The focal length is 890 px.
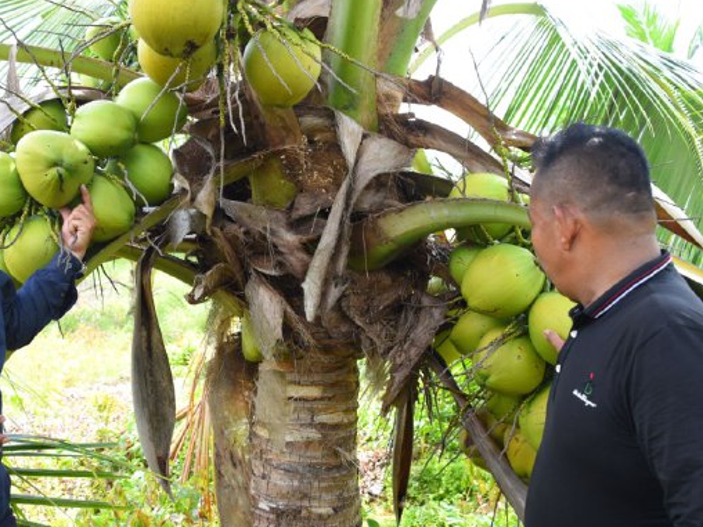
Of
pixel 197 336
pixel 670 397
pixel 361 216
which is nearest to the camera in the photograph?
pixel 670 397

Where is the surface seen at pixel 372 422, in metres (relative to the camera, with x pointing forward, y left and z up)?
(5.85, -0.14, -1.04)

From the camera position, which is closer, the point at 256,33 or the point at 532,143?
the point at 256,33

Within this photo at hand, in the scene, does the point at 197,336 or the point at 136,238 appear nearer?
the point at 136,238

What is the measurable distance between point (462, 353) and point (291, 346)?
1.44ft

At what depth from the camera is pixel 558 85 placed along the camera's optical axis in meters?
3.36

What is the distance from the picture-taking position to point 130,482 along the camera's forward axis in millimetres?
4499

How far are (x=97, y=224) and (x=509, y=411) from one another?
1023mm

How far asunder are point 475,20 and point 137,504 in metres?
2.64

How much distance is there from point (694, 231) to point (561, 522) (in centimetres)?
90

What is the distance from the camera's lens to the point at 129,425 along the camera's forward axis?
5484mm

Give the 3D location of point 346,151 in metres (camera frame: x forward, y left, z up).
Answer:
(2.03, 0.01, 0.26)

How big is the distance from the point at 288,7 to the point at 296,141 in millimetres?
373

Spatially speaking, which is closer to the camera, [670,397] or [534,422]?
[670,397]

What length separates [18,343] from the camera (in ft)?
6.58

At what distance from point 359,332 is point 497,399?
37 cm

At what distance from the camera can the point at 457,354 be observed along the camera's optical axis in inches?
88.1

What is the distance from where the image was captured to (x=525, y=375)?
6.46ft

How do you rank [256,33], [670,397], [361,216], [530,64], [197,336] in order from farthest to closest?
[197,336]
[530,64]
[361,216]
[256,33]
[670,397]

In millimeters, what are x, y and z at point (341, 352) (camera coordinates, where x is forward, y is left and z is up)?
(2343, 28, -233)

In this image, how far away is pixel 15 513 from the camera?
2.32 meters

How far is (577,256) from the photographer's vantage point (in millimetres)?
1553

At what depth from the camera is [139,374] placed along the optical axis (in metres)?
2.17
